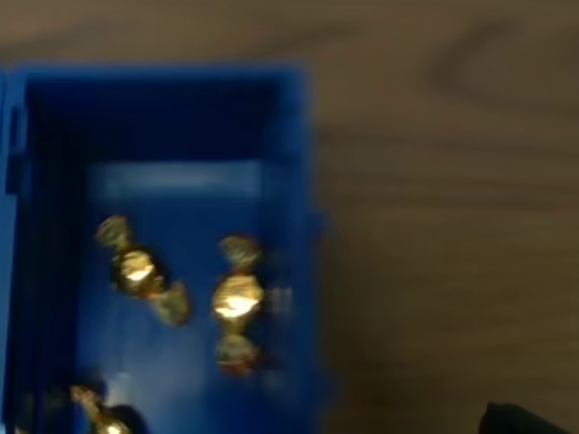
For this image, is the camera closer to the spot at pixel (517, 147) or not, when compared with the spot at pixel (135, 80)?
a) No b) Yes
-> a) No
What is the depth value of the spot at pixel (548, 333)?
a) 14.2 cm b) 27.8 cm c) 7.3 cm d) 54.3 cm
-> b) 27.8 cm
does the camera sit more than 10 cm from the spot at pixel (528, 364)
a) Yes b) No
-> a) Yes
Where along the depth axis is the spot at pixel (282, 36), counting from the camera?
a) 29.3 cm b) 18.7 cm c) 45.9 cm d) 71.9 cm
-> a) 29.3 cm
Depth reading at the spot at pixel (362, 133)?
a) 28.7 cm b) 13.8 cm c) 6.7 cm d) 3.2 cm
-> a) 28.7 cm
